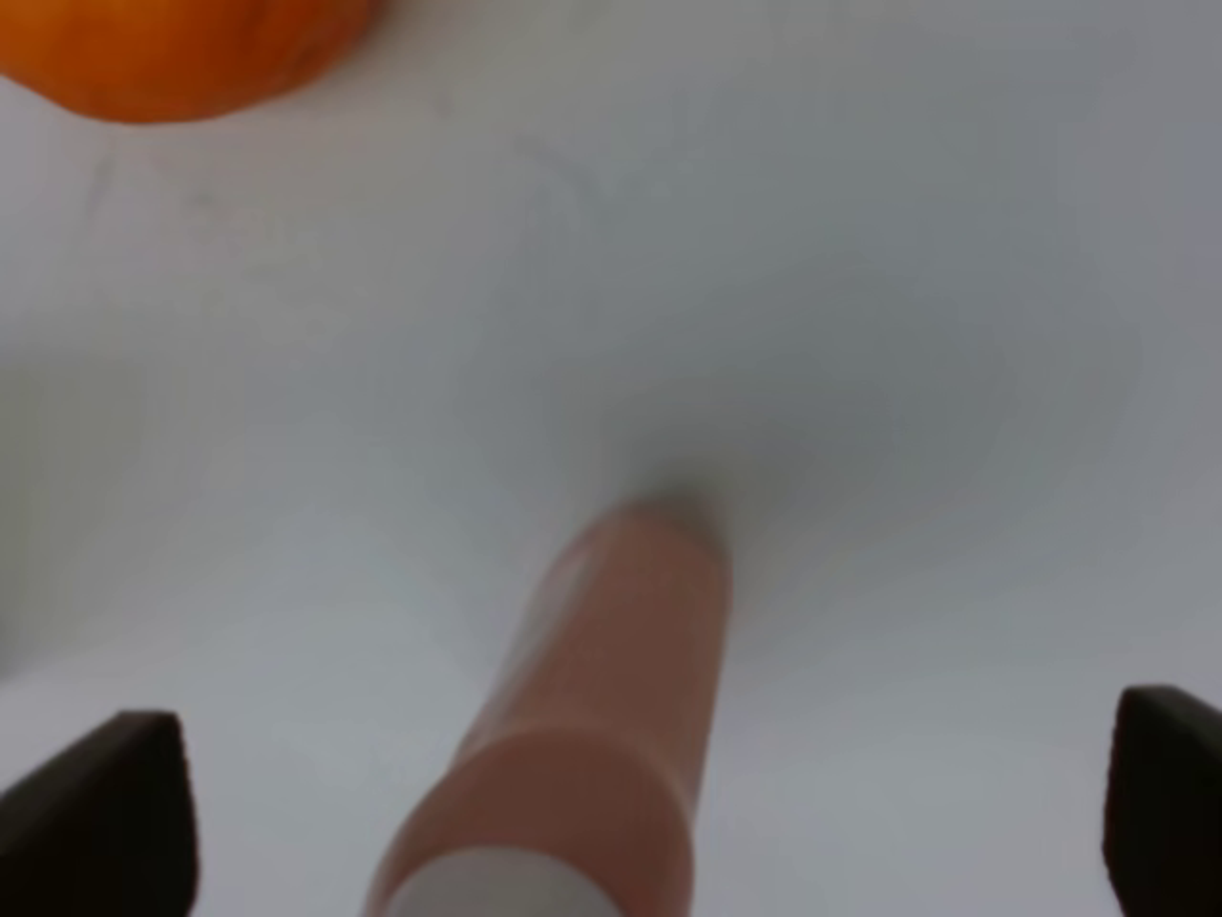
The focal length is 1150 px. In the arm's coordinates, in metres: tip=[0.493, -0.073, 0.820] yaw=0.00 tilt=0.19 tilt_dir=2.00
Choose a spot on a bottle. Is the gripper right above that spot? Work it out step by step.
Bottle: pixel (594, 709)
Going straight down, the gripper lands at: (670, 529)
Gap right in the picture ≈ -0.008 m
Gap up in the picture ≈ -0.007 m
Picture right, in the arm's axes = (cos(yaw), sin(yaw)) = (cos(0.00), sin(0.00)) = (1.000, 0.000)
Picture up, in the arm's axes = (-sin(yaw), cos(yaw)) = (0.000, 1.000)
Move = gap right × picture right + gap up × picture up = -0.008 × (1.000, 0.000) + (-0.007) × (0.000, 1.000) = (-0.008, -0.007) m
Target = tip + move = (0.493, -0.073) + (-0.008, -0.007) = (0.485, -0.080) m
Distance to move = √((-0.008)² + (-0.007)²) = 0.011 m
Lined up (within 0.02 m)? 0.011 < 0.02, so yes
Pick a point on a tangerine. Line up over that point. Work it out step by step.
Tangerine: pixel (170, 46)
Going straight down, the gripper lands at: (670, 529)
Gap right in the picture ≈ -0.065 m
Gap up in the picture ≈ 0.077 m
Picture right, in the arm's axes = (cos(yaw), sin(yaw)) = (cos(0.00), sin(0.00)) = (1.000, 0.000)
Picture up, in the arm's axes = (-sin(yaw), cos(yaw)) = (0.000, 1.000)
Move = gap right × picture right + gap up × picture up = -0.065 × (1.000, 0.000) + 0.077 × (0.000, 1.000) = (-0.065, 0.077) m
Target = tip + move = (0.493, -0.073) + (-0.065, 0.077) = (0.428, 0.004) m
Distance to move = √((-0.065)² + 0.077²) = 0.101 m
Lined up to begin with (within 0.02 m)? 0.101 ≥ 0.02, so no
